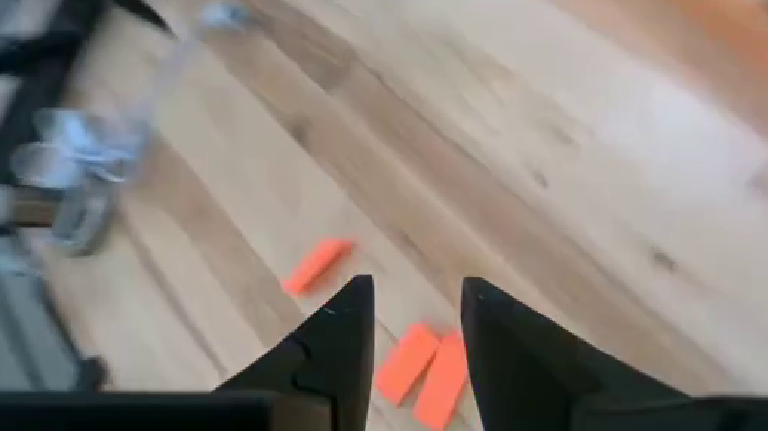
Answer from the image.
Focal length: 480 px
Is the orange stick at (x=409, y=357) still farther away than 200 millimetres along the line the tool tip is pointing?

No.

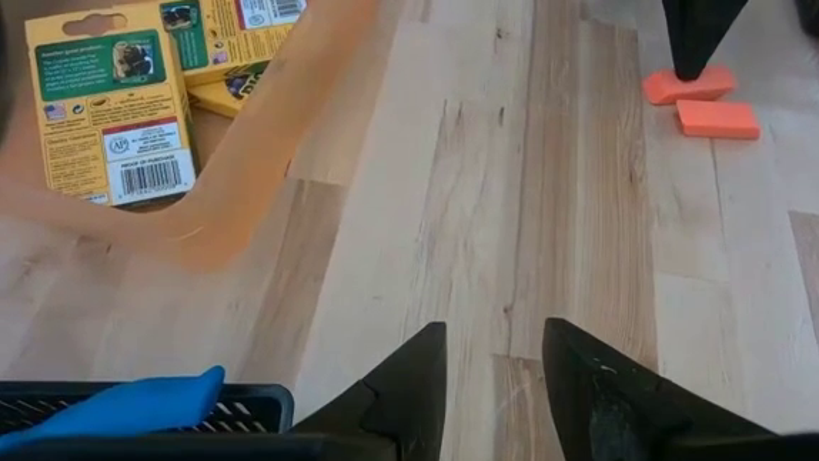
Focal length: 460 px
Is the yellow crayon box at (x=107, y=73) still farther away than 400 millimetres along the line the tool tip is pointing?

No.

